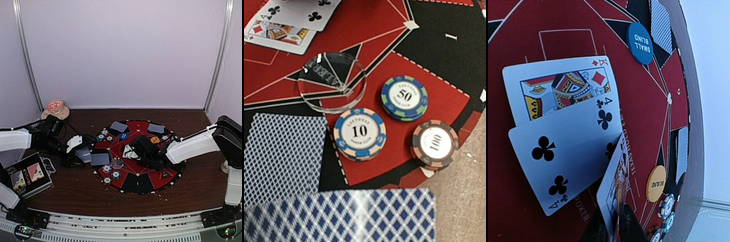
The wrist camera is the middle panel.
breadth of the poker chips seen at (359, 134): 4.1 centimetres.
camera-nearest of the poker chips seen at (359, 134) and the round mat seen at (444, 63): The poker chips.
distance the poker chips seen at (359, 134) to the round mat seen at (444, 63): 11.6 centimetres.
